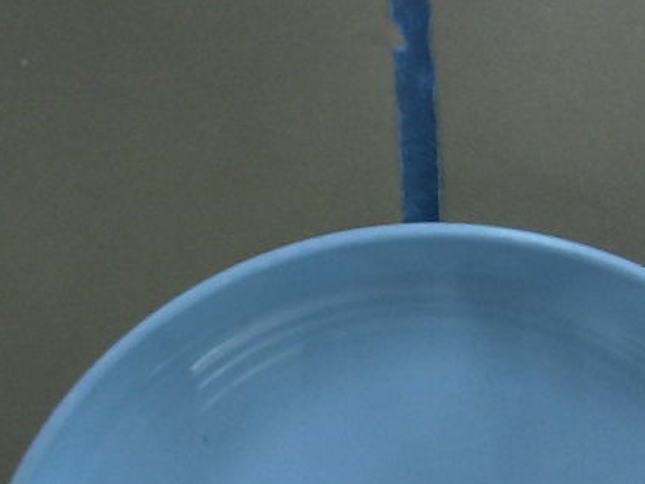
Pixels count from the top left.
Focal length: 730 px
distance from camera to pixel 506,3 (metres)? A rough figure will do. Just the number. 0.18
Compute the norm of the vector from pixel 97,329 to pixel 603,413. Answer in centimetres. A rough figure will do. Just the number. 13
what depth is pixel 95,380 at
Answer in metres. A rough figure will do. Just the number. 0.16
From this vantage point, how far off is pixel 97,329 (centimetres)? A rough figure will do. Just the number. 19
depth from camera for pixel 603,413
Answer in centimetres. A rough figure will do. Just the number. 17
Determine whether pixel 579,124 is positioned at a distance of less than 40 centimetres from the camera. yes
